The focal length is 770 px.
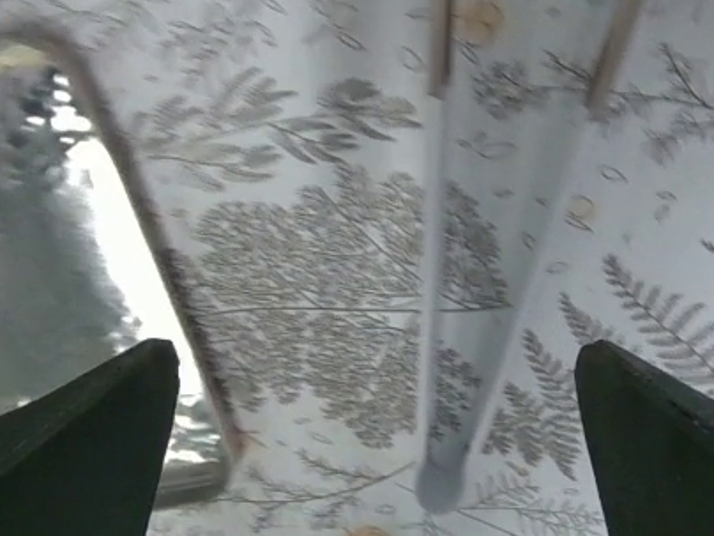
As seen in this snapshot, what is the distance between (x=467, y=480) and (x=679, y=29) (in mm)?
171

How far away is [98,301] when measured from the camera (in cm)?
28.8

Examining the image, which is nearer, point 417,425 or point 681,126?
point 681,126

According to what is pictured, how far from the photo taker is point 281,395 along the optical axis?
289mm

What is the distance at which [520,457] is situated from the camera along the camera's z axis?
0.277 m

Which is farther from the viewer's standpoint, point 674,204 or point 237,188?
point 237,188

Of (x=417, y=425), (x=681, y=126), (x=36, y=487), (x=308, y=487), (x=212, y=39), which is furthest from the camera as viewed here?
(x=308, y=487)

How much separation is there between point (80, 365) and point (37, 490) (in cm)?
22.4

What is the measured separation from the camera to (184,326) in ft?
0.933

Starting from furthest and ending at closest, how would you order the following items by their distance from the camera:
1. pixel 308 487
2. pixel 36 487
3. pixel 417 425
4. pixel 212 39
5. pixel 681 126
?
pixel 308 487 > pixel 417 425 > pixel 212 39 > pixel 681 126 > pixel 36 487

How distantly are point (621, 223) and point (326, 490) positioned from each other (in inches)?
6.01

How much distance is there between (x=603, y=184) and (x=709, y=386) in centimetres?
7.9

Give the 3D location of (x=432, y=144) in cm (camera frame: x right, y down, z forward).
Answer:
(2.4, -3.9, 24.2)

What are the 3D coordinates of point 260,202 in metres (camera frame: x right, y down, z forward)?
(-0.033, -0.022, 0.262)

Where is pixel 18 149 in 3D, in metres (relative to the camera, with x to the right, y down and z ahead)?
(-0.119, -0.042, 0.272)

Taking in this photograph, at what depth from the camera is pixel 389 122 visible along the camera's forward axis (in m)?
0.243

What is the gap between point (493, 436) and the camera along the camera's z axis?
10.86 inches

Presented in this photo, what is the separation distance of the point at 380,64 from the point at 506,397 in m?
0.122

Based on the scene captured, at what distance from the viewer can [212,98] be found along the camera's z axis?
0.252 m

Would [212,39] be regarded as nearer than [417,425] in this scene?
Yes

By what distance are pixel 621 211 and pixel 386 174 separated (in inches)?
2.96

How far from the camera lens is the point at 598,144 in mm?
230

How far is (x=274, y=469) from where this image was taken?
11.92 inches
